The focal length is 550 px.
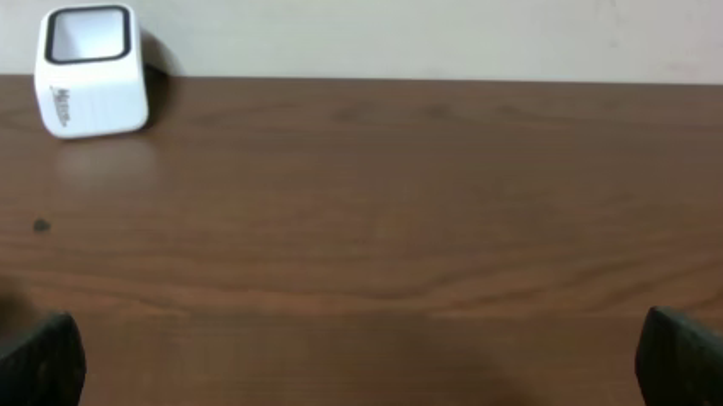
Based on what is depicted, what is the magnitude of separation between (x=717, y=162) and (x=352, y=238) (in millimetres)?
328

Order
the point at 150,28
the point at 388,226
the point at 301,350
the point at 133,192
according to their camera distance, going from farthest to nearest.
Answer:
the point at 150,28 → the point at 133,192 → the point at 388,226 → the point at 301,350

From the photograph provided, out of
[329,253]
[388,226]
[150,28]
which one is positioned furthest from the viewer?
[150,28]

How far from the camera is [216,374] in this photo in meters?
0.29

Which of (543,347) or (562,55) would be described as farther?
(562,55)

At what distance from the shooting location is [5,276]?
342 millimetres

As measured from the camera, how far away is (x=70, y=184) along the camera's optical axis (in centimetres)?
42.6

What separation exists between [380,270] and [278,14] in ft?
1.08

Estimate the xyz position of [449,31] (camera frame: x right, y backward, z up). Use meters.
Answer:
(0.093, -0.571, 0.181)

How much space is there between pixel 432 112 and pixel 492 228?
0.18 metres

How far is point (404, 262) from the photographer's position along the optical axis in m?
0.36

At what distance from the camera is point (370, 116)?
52.8cm

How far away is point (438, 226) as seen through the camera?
1.281 feet

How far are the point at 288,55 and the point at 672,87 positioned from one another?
42.2cm

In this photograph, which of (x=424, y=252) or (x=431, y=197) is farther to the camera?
(x=431, y=197)

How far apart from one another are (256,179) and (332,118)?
122mm

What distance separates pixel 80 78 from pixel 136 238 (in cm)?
16.9

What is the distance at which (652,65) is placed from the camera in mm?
595

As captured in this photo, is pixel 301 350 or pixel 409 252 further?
pixel 409 252

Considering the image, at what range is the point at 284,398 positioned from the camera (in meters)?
0.28

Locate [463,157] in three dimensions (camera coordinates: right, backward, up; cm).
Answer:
(8.6, -46.8, 3.9)

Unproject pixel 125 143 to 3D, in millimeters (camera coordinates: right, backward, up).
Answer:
(-207, -477, 52)

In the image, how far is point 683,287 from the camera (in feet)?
1.14
